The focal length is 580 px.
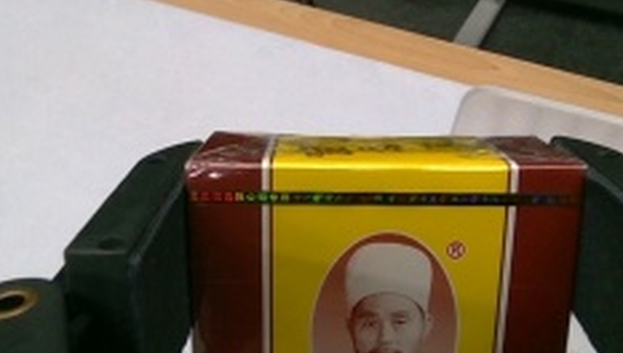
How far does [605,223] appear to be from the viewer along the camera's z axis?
8.0cm

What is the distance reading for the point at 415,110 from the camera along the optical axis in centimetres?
36.5

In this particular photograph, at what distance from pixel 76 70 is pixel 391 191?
0.36 metres

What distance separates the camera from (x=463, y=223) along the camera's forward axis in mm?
85

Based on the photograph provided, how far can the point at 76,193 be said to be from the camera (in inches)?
12.59

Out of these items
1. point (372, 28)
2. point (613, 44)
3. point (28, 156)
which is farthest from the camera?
point (613, 44)

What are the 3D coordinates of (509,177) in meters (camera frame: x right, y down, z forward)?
(0.029, 0.000, 0.083)

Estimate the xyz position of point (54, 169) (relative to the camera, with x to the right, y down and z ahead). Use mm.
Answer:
(-145, -4, 332)

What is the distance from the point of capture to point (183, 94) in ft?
1.24

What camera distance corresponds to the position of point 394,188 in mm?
84

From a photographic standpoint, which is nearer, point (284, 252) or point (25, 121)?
point (284, 252)

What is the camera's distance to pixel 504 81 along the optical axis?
0.40m

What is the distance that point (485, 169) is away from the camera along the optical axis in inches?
3.27

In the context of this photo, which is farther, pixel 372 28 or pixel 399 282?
pixel 372 28

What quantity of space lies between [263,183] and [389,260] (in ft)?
0.07

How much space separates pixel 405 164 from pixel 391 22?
5.334 feet

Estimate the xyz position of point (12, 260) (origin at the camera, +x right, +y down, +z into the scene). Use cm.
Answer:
(-14.6, 4.1, 29.1)

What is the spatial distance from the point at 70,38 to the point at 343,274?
39.5 centimetres

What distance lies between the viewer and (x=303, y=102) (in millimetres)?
371

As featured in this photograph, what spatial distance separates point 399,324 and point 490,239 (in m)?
0.02

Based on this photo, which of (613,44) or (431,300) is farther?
(613,44)

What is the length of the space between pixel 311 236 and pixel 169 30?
14.71 inches

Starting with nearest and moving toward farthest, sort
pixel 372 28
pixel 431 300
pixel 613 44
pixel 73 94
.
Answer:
pixel 431 300
pixel 73 94
pixel 372 28
pixel 613 44
